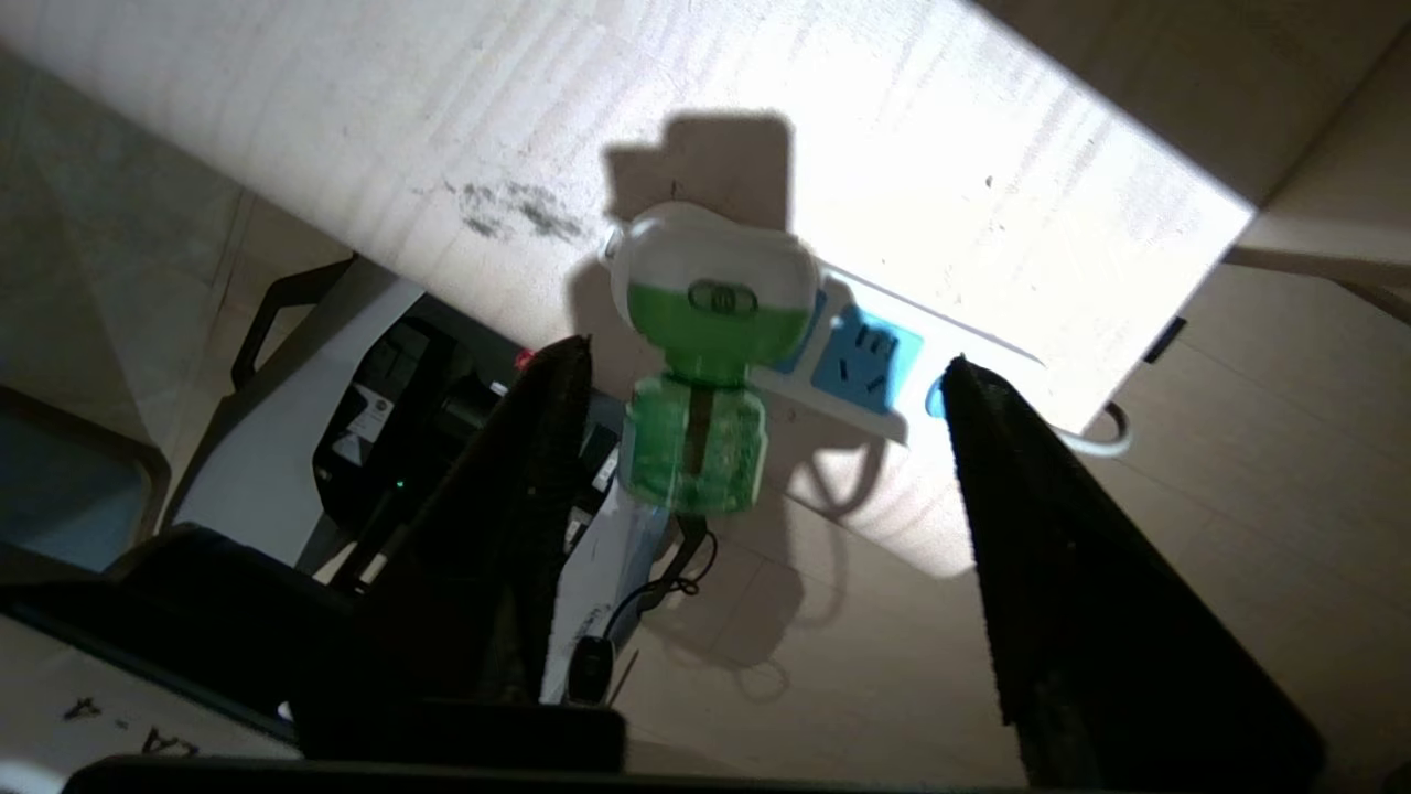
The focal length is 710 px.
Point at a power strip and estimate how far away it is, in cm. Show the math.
Location: (879, 349)
Edges: (875, 433), (928, 311)
Size in pixels = √((928 − 875)² + (433 − 311)²) = 133 px
Actual size ≈ 5.7 cm
Distance from the camera = focal length × actual size / size in pixels = 710 × 5.7 / 133 = 30.4 cm
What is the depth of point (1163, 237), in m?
0.287
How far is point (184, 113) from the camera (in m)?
0.307
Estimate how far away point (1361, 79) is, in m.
0.266
